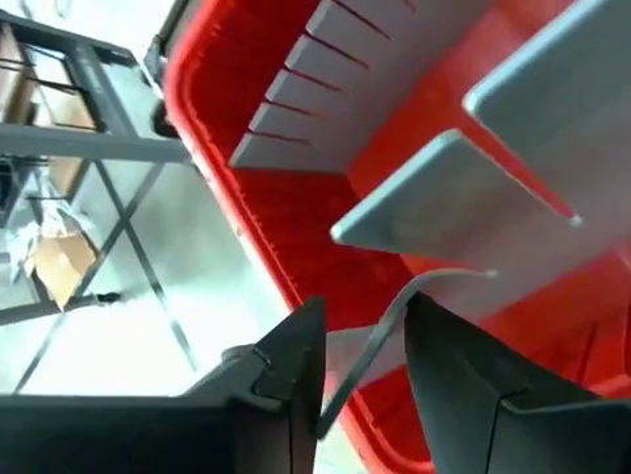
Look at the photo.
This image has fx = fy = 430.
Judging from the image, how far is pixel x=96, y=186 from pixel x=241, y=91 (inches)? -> Around 97.4 inches
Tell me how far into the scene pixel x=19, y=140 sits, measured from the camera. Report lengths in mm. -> Around 1247 millimeters
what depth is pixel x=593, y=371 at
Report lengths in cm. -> Around 25.2 centimeters
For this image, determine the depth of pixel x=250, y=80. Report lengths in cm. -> Around 38.3 centimeters
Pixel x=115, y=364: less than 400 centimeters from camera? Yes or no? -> Yes
